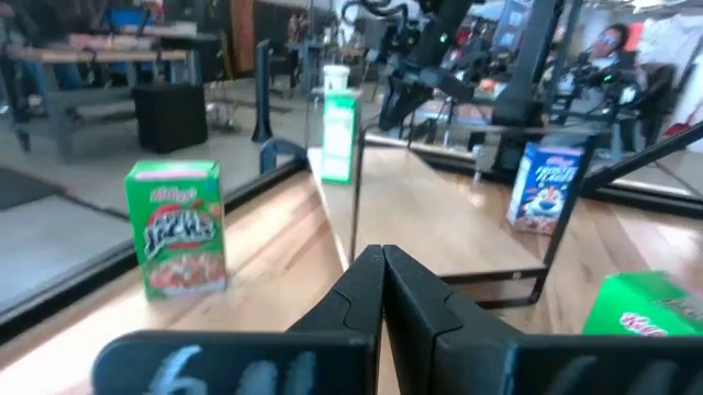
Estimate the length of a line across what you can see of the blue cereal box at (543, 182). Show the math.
Real size ≈ 12.3 cm
Edge pixels: (529, 230), (554, 147)
Apparent size = sqrt((554 - 529)^2 + (230 - 147)^2) = 87 px
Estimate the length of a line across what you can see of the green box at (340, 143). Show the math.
Real size ≈ 12.8 cm
Edge pixels: (338, 182), (343, 90)
Apparent size = sqrt((343 - 338)^2 + (182 - 90)^2) = 92 px
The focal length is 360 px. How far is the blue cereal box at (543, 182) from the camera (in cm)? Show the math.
Depth = focal length * real size / apparent size = 360 * 12.3 / 87 = 50.9 cm
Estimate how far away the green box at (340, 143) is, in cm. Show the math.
Depth = focal length * real size / apparent size = 360 * 12.8 / 92 = 50.1 cm
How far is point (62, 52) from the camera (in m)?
2.719
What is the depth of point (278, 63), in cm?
494.0
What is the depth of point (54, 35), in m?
3.047
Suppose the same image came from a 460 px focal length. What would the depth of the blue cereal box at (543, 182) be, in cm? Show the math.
Depth = focal length * real size / apparent size = 460 * 12.3 / 87 = 65.0 cm
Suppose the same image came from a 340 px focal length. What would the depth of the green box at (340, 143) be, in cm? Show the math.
Depth = focal length * real size / apparent size = 340 * 12.8 / 92 = 47.3 cm
